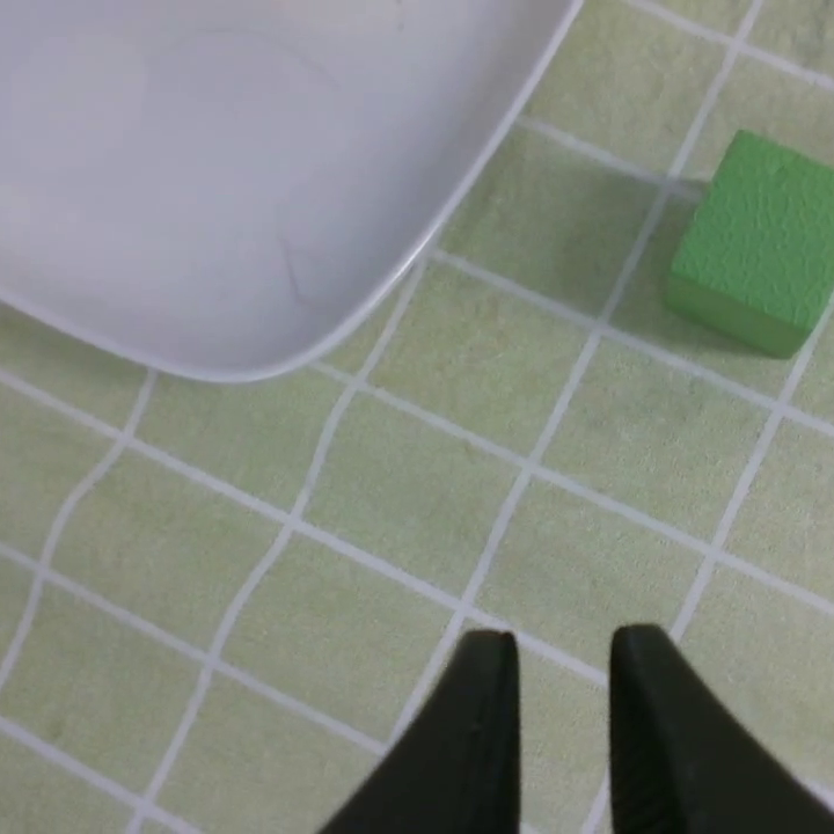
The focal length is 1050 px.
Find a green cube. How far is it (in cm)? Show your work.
Pixel: (784, 212)
Edge pixels: (724, 332), (811, 159)
Size in the image = √((811 − 724)² + (332 − 159)²) = 194 px
Actual size ≈ 4.3 cm
Distance from the camera = focal length × actual size ÷ size in the image = 1050 × 4.3 ÷ 194 = 23.3 cm
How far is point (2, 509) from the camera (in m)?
0.271
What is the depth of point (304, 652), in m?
0.259
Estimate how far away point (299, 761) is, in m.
0.256
